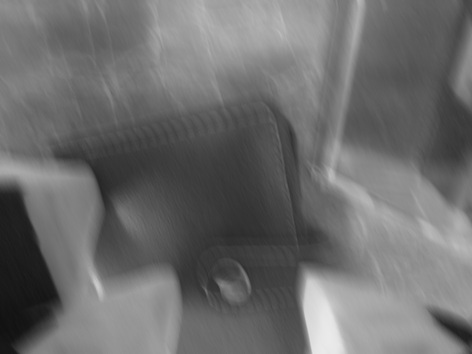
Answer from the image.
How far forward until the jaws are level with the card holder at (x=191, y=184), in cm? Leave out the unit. 1.0
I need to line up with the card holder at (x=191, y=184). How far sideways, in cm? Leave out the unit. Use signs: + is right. -1.5
